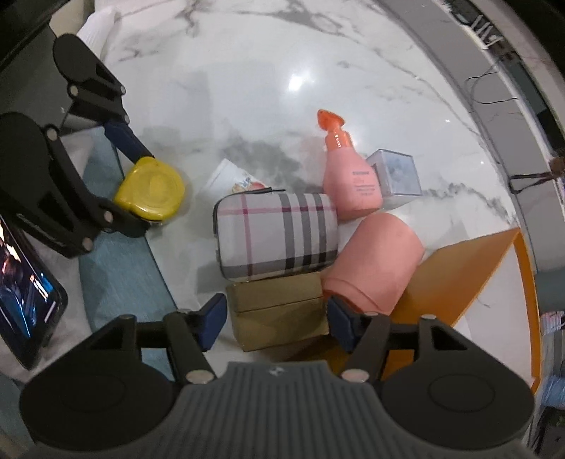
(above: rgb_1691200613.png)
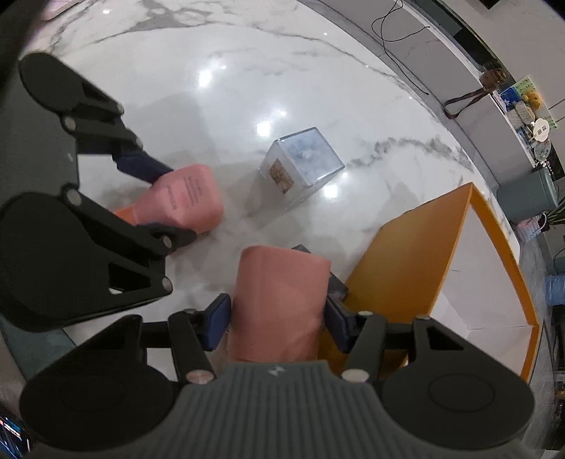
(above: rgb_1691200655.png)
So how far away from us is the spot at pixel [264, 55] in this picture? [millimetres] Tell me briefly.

Around 283 millimeters.

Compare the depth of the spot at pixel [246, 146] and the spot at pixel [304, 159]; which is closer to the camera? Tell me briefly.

That would be the spot at pixel [304, 159].

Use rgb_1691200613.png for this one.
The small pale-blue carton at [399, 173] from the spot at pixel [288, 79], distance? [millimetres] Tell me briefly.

Somewhere around 168 millimeters.

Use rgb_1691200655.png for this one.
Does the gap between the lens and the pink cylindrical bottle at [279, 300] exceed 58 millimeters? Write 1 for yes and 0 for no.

1

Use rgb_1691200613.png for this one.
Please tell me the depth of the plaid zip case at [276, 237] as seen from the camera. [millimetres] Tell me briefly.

Roughly 190 millimeters from the viewpoint.

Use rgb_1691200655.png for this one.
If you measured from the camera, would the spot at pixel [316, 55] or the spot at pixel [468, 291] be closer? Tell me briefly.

The spot at pixel [468, 291] is closest.

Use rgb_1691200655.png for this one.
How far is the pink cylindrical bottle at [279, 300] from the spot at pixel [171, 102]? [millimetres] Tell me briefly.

Roughly 224 millimeters in a straight line.

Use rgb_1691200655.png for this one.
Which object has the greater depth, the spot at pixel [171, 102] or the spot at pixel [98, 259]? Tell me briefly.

That's the spot at pixel [171, 102].

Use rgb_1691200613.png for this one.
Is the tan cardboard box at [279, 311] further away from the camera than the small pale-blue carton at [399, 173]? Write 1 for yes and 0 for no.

0

